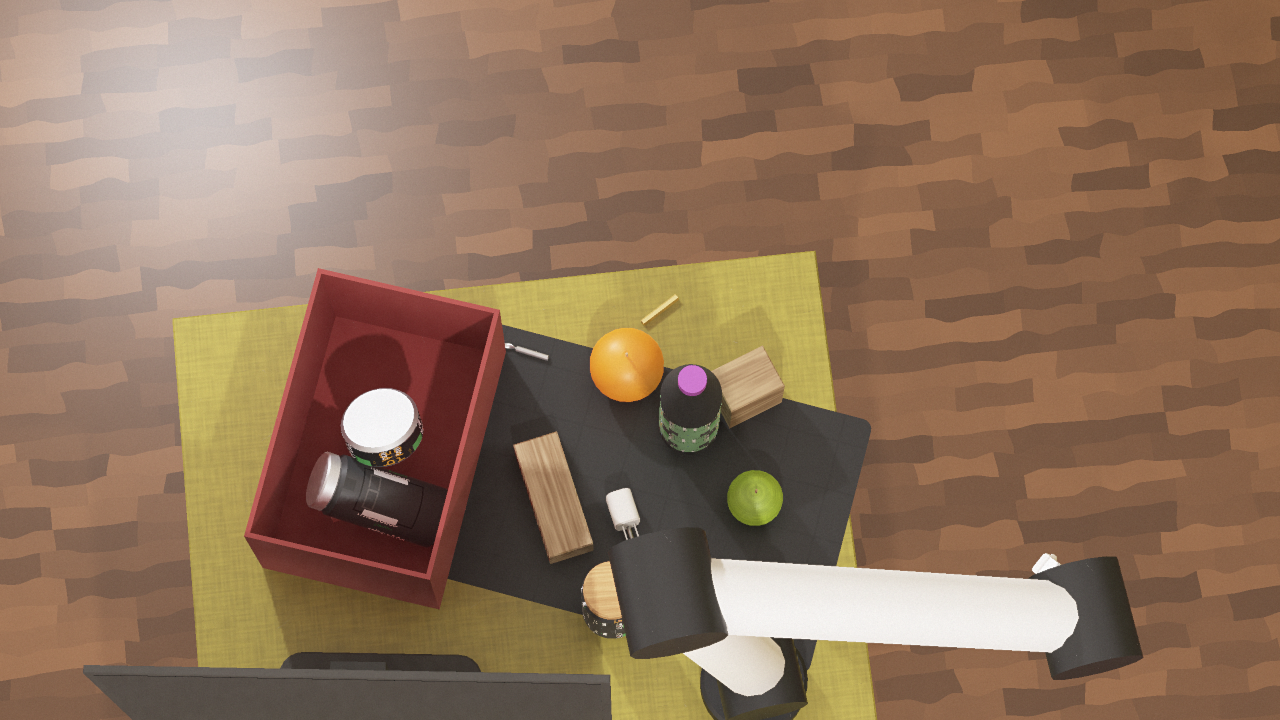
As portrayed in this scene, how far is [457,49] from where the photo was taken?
4.324 metres

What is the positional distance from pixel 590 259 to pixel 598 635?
38.92 inches

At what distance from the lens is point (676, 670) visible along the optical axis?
3.350 m

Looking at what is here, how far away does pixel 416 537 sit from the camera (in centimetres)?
332.9

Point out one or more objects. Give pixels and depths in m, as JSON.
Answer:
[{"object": "charger", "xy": [623, 511], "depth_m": 3.357}]

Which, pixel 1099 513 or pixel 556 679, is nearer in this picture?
pixel 556 679

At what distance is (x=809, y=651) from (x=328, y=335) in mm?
637

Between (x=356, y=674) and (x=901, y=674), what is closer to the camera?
(x=356, y=674)

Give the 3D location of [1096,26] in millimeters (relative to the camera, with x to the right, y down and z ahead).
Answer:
(642, -469, 4336)

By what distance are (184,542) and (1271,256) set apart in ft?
5.040

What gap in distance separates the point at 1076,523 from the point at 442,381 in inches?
43.33

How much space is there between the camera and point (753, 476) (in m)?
3.353

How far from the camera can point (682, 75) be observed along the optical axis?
14.157ft

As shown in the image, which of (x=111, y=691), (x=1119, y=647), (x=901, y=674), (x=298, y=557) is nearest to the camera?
(x=1119, y=647)

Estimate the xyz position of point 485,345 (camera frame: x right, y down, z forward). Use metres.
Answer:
(-0.171, -0.016, 3.416)

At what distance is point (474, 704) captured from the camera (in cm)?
309.5

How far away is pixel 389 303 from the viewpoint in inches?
131.49

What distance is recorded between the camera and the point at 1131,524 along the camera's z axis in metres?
4.151
